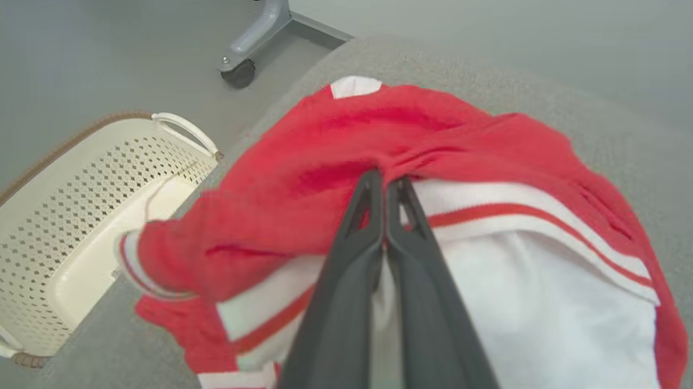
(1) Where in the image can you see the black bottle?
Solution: not in this picture
(2) Point to the castor.
Solution: (239, 75)
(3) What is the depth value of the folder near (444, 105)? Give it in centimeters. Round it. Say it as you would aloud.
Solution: folder not visible
(4) Any cream perforated laundry basket in view? Write 1 for yes and 0 for no.
Solution: 1
(5) The point at (421, 9) and the point at (646, 78): which one is nearer to the camera?
Solution: the point at (646, 78)
(6) Tell me the distance from the camera to the point at (77, 343). Give it in centimeters. Round it. Say it as you would aloud.
Solution: twenty-three centimetres
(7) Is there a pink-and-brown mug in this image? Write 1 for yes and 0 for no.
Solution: 0
